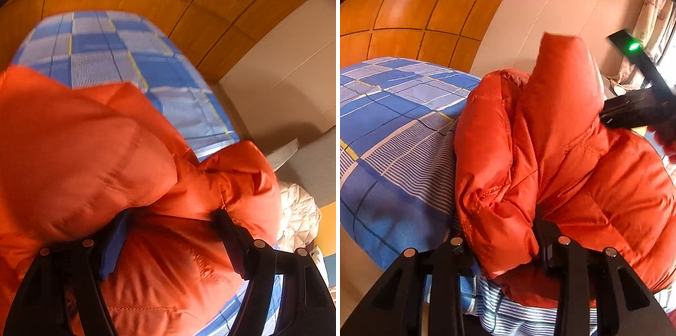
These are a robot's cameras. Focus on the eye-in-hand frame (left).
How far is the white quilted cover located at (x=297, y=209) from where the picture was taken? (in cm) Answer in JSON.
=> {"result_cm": 54.6}
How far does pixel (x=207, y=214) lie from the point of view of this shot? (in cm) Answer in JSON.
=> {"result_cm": 10.7}
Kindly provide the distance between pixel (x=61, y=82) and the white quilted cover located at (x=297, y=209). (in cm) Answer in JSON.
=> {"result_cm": 94.5}
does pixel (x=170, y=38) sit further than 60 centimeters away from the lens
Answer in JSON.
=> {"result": true}
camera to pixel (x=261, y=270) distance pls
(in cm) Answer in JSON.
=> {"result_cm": 4.9}
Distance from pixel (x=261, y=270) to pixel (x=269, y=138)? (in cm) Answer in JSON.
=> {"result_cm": 132.1}
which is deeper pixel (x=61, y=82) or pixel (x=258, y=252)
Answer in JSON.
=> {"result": "pixel (x=61, y=82)"}
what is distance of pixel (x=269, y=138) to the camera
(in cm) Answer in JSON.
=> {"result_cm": 108.3}
